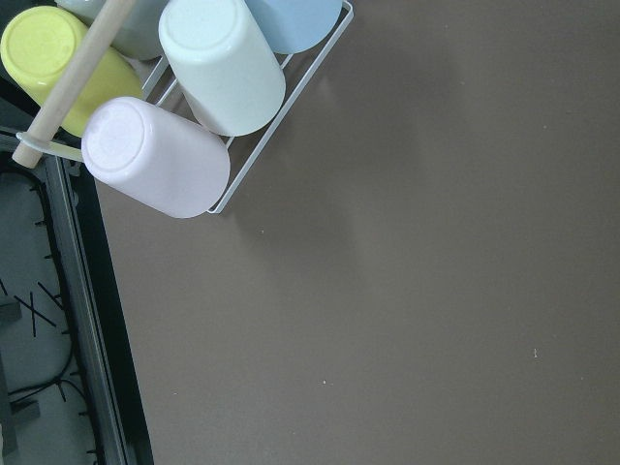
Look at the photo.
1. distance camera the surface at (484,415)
0.397 m
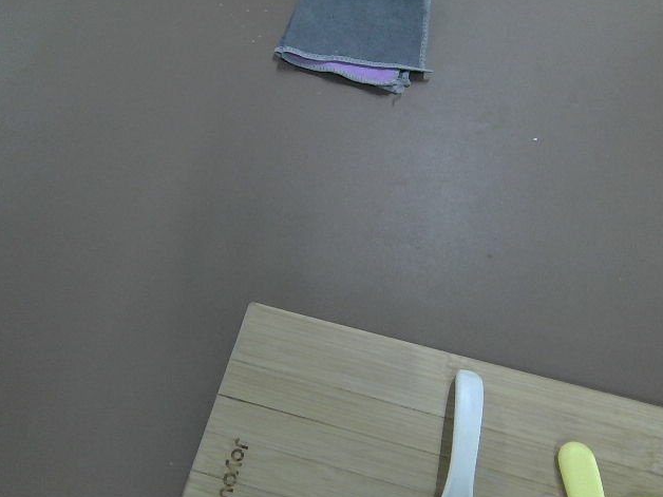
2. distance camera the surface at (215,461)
0.289 m
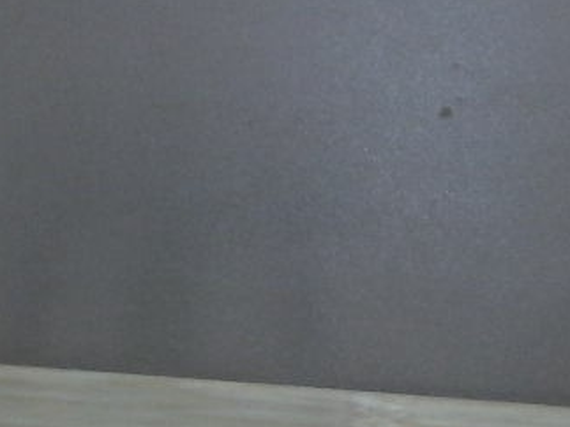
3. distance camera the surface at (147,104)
0.233 m
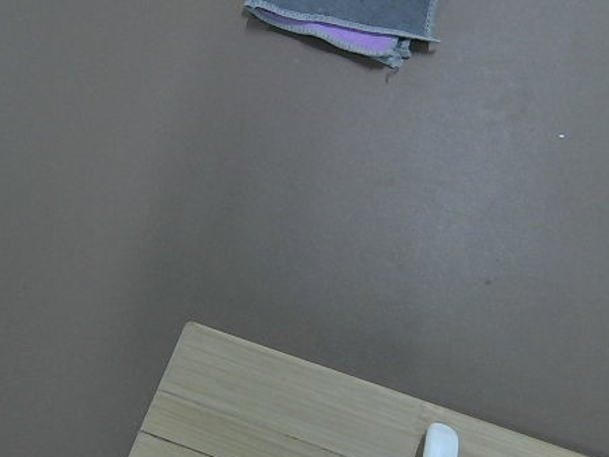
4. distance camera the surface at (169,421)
0.325 m
